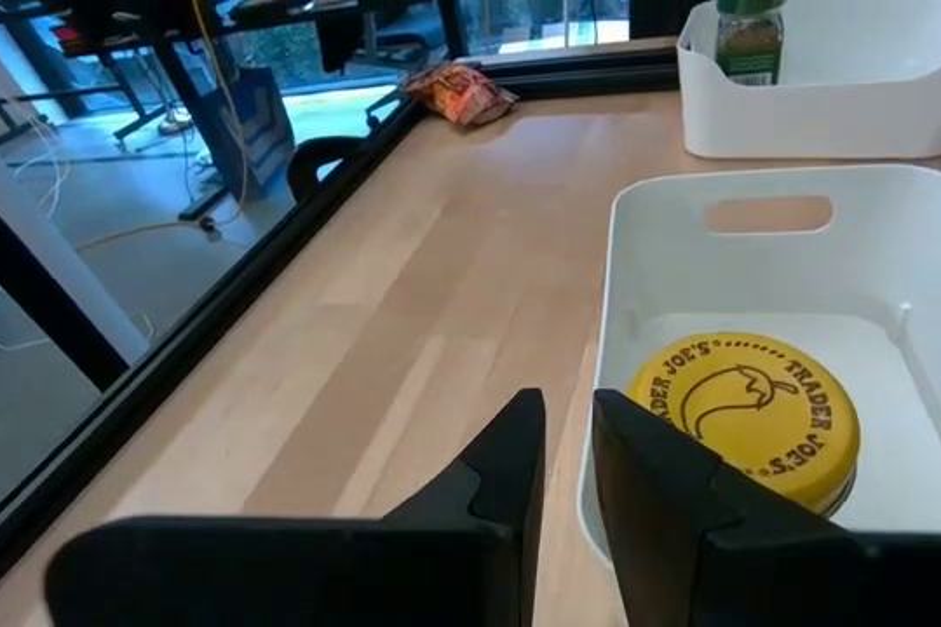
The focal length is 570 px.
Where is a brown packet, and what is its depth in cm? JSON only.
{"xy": [457, 93], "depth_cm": 58.5}
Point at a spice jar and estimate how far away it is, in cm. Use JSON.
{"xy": [751, 28], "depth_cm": 39.1}
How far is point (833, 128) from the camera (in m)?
0.386
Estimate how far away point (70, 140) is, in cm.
364.1
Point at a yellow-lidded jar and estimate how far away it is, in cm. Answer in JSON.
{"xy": [736, 389], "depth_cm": 13.0}
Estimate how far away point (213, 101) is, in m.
2.384
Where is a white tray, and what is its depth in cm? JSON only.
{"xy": [872, 119], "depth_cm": 37.4}
